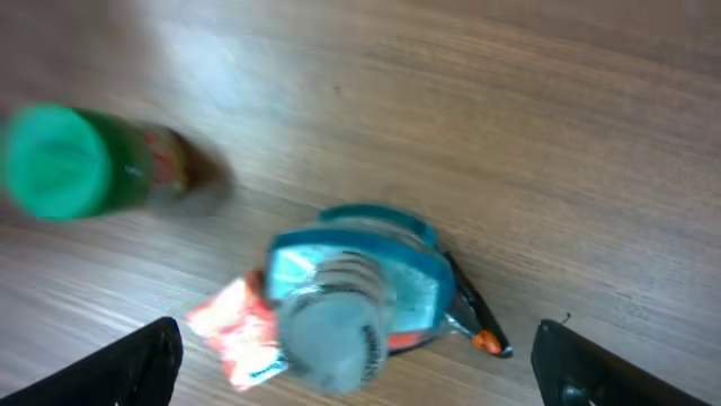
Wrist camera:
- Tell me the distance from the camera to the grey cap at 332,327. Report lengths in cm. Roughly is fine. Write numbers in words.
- ten centimetres
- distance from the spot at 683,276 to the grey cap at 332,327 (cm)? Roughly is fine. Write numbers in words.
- twenty-seven centimetres
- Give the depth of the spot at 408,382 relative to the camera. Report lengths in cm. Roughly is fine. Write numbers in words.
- twenty-seven centimetres
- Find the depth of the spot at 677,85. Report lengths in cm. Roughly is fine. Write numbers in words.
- twenty-three centimetres
